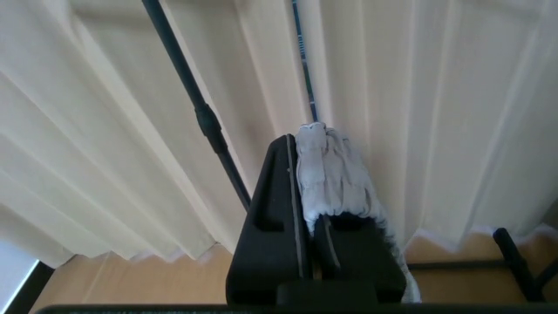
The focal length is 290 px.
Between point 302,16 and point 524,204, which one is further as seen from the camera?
point 524,204

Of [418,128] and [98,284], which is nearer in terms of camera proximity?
[418,128]

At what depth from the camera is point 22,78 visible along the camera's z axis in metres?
0.658

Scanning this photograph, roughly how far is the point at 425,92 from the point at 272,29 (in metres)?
0.365

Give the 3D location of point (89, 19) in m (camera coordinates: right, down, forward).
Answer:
(-0.359, -0.258, 0.542)

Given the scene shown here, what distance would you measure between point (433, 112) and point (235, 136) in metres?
0.497

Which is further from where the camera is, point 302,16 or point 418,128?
point 418,128

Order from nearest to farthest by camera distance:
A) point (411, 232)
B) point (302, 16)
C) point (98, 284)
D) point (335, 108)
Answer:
point (302, 16)
point (335, 108)
point (411, 232)
point (98, 284)

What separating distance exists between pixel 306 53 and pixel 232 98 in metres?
0.209

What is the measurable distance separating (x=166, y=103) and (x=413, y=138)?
62.0 centimetres

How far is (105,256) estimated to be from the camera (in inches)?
55.03

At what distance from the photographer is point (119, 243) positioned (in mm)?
1244

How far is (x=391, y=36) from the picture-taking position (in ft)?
1.816

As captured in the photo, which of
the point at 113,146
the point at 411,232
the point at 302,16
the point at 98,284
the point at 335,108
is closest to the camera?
the point at 302,16

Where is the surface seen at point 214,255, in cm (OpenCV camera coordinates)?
(-27.3, 44.8, 125.2)

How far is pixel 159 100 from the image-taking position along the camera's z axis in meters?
0.687

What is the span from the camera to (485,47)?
21.91 inches

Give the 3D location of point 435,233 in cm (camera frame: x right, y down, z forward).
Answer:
(57.3, 28.5, 101.9)

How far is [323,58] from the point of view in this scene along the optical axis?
564mm

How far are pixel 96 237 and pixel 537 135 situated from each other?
1584 mm

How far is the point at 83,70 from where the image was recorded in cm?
67.6

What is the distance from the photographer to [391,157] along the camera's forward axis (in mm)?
772

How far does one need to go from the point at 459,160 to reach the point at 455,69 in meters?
0.270
